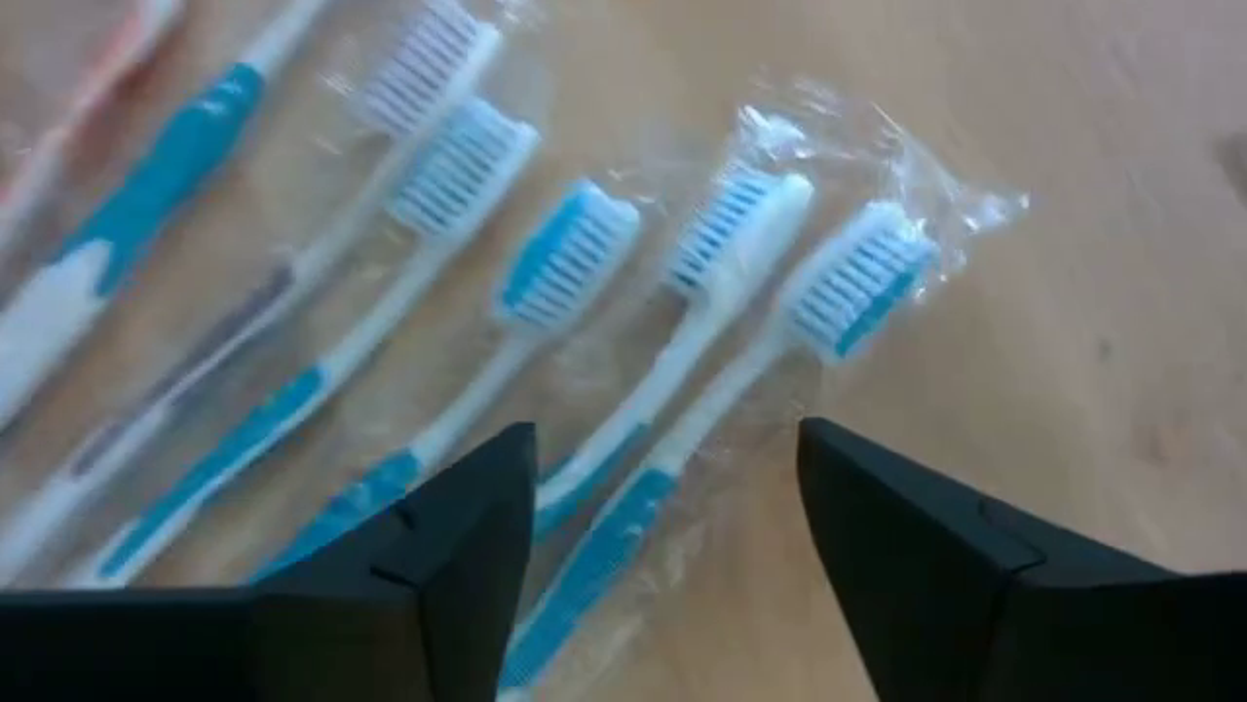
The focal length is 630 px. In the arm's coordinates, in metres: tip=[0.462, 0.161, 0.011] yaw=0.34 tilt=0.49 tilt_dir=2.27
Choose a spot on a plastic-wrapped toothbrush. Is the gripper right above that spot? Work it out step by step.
Plastic-wrapped toothbrush: pixel (449, 49)
Where the gripper would land: (686, 447)
Offset right in the picture ~ -0.049 m
Offset up in the picture ~ 0.083 m
Picture right, in the arm's axes = (cos(yaw), sin(yaw)) = (cos(0.34), sin(0.34)) = (0.943, 0.333)
Picture up, in the arm's axes = (-sin(yaw), cos(yaw)) = (-0.333, 0.943)
Move = offset right * picture right + offset up * picture up = -0.049 * (0.943, 0.333) + 0.083 * (-0.333, 0.943) = (-0.074, 0.062) m
Target = tip + move = (0.462, 0.161) + (-0.074, 0.062) = (0.388, 0.223) m
Length of the move = sqrt((-0.074)**2 + 0.062**2) = 0.097 m
Lined up (within 0.02 m)? 0.097 >= 0.02, so no
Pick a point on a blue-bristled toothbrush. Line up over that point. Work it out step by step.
Blue-bristled toothbrush: pixel (573, 254)
Where the gripper would land: (686, 447)
Offset right in the picture ~ -0.022 m
Offset up in the picture ~ 0.037 m
Picture right, in the arm's axes = (cos(yaw), sin(yaw)) = (cos(0.34), sin(0.34)) = (0.943, 0.333)
Picture up, in the arm's axes = (-sin(yaw), cos(yaw)) = (-0.333, 0.943)
Move = offset right * picture right + offset up * picture up = -0.022 * (0.943, 0.333) + 0.037 * (-0.333, 0.943) = (-0.033, 0.028) m
Target = tip + move = (0.462, 0.161) + (-0.033, 0.028) = (0.429, 0.189) m
Length of the move = sqrt((-0.033)**2 + 0.028**2) = 0.043 m
Lined up before moving (within 0.02 m)? 0.043 >= 0.02, so no
